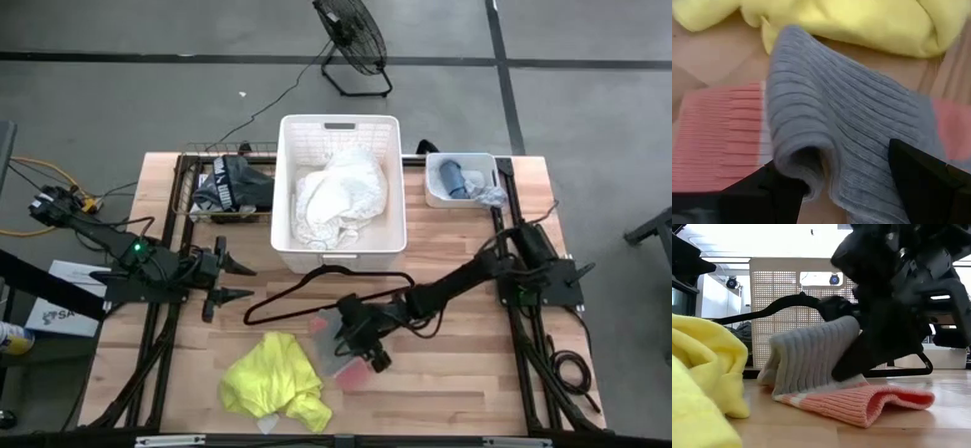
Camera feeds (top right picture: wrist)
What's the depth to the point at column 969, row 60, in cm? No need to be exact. 19 centimetres
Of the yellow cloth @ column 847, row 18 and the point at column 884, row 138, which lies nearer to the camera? the point at column 884, row 138
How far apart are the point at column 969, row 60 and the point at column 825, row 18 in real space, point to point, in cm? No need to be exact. 16 centimetres
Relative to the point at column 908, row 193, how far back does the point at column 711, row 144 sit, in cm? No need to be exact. 5 centimetres
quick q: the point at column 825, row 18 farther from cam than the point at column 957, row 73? no
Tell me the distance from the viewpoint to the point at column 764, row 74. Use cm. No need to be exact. 16 centimetres
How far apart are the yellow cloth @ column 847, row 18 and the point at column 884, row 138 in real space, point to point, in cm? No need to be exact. 9 centimetres
